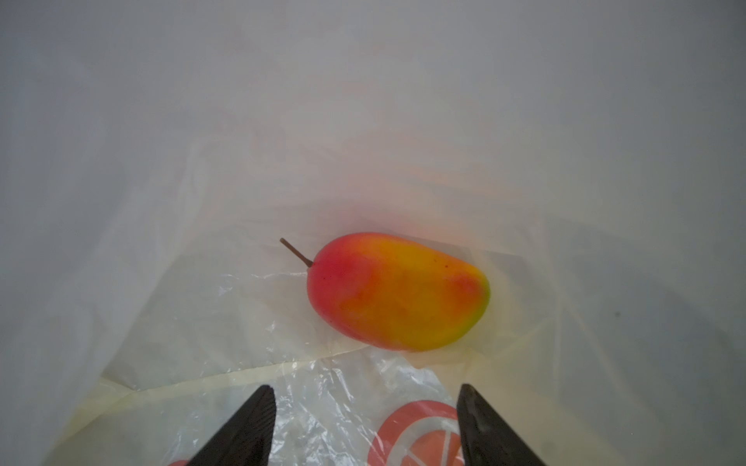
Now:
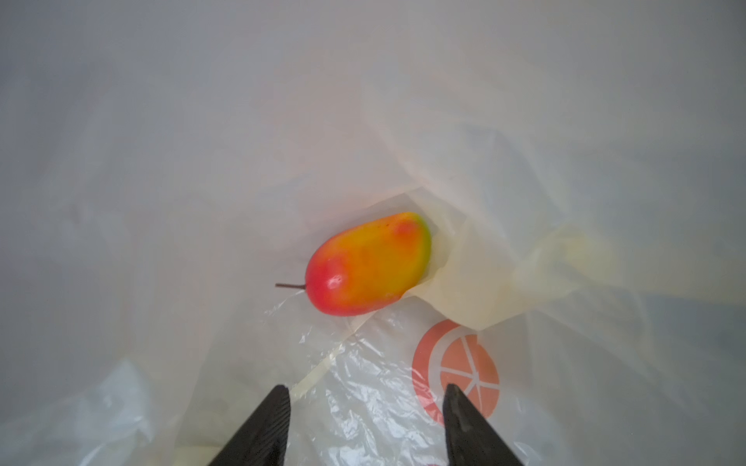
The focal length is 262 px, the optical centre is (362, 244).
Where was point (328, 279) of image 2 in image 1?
moved
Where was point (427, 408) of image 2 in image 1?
out of view
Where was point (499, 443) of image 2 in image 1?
on the gripper
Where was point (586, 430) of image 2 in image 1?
out of view
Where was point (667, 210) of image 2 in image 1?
[630, 322]
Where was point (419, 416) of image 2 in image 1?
out of view
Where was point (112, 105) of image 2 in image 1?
out of view
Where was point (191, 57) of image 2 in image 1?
[51, 53]
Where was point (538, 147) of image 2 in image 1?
[496, 230]
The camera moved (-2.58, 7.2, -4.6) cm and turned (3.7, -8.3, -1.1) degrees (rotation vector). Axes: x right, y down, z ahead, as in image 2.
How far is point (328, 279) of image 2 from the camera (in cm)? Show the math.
In image 1: it moved, so can't triangulate
Depth by eye ≈ 17.1 cm
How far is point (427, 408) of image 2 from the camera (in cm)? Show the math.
In image 1: out of view, so can't triangulate
Depth by eye ≈ 17.5 cm
